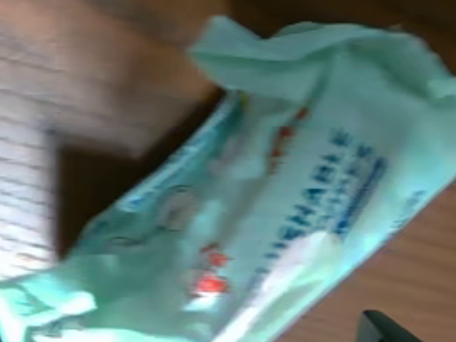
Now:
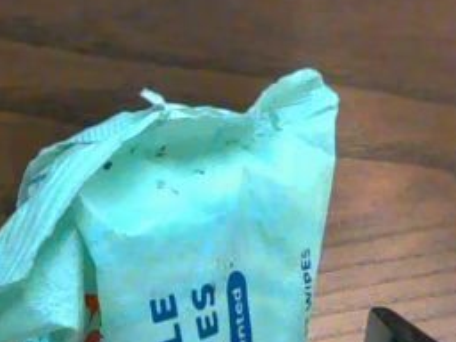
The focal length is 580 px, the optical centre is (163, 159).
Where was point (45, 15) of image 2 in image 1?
out of view
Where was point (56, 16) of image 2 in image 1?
out of view
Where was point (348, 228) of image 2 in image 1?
hidden
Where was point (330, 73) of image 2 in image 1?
out of view
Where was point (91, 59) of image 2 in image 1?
out of view
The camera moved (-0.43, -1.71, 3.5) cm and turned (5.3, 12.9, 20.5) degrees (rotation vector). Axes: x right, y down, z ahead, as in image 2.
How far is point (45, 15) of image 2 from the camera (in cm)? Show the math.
In image 1: out of view, so can't triangulate
Depth by eye ≈ 9.9 cm
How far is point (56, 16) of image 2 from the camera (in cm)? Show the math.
In image 1: out of view, so can't triangulate
Depth by eye ≈ 9.9 cm
